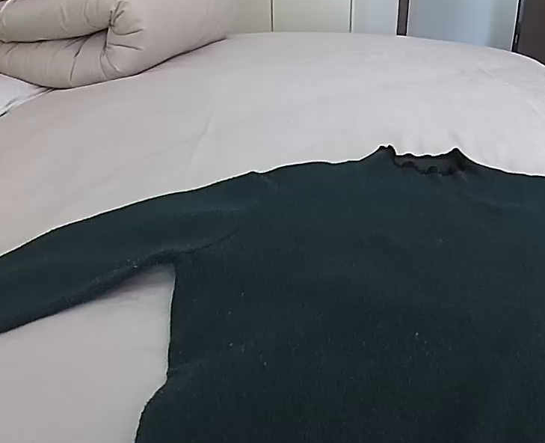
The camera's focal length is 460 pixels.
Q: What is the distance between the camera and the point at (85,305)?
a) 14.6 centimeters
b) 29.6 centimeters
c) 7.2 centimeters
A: b
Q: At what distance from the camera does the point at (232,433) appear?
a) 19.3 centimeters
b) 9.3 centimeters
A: a
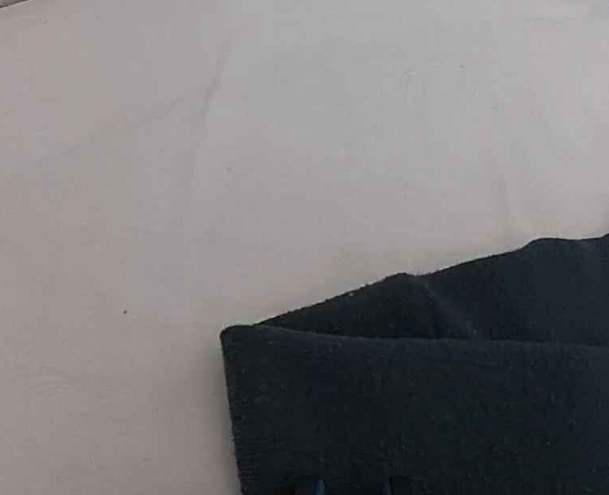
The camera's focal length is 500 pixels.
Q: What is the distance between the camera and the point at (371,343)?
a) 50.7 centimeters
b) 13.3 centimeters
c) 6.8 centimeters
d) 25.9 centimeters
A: b
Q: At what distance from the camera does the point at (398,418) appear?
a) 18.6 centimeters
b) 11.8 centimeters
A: b
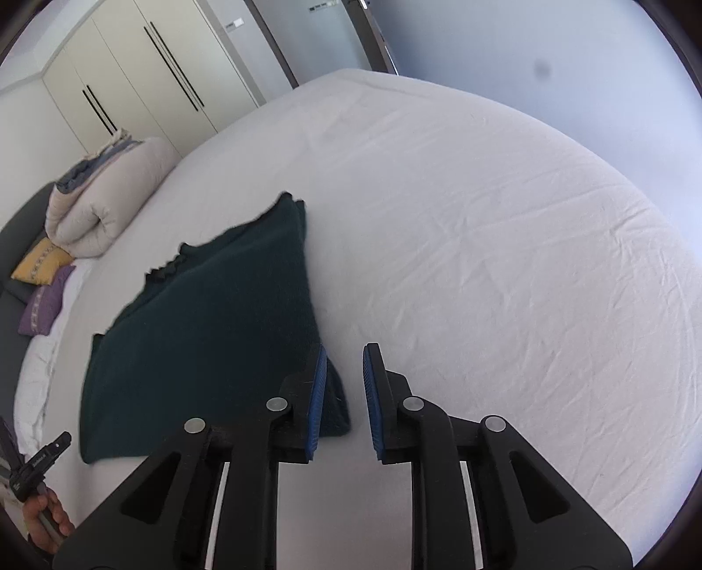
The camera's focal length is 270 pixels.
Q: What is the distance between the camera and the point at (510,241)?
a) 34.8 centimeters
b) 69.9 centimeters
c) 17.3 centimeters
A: c
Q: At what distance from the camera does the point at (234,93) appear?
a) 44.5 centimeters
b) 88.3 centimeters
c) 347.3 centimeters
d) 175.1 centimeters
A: d
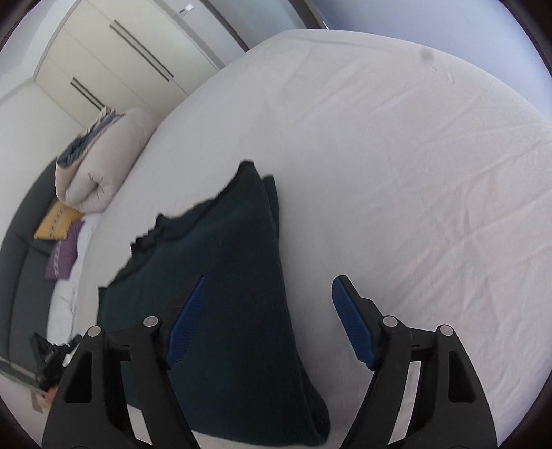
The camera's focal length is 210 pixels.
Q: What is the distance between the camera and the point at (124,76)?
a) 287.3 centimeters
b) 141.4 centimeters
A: b
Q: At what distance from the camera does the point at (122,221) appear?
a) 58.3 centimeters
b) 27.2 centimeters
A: a
